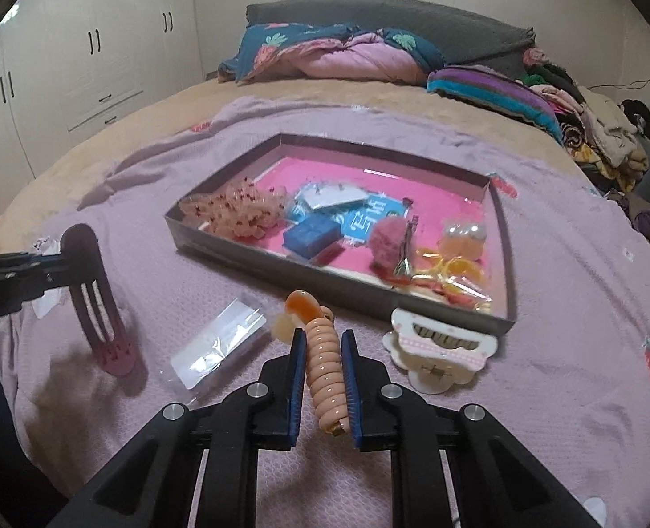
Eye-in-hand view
(1) How far is the surface at (x=123, y=159) to the surface at (x=414, y=156), in mm? Use a full sentence.
Solution: The segment joining the surface at (x=123, y=159) and the surface at (x=414, y=156) has a length of 470 millimetres.
(2) Compare the surface at (x=102, y=238) with the surface at (x=447, y=83): which one is closer to the camera? Use a full sentence.
Solution: Looking at the surface at (x=102, y=238) and the surface at (x=447, y=83), the camera sits closer to the surface at (x=102, y=238).
(3) What's the straight distance from the surface at (x=447, y=83) over to the surface at (x=349, y=442), in mm? Use a full sentence.
Solution: The segment joining the surface at (x=447, y=83) and the surface at (x=349, y=442) has a length of 1181 millimetres.
(4) The surface at (x=252, y=189) and the surface at (x=123, y=159): which of them is farther from the lens? Use a full sentence.
Solution: Checking the surface at (x=252, y=189) against the surface at (x=123, y=159), the farther from the camera turns out to be the surface at (x=123, y=159).
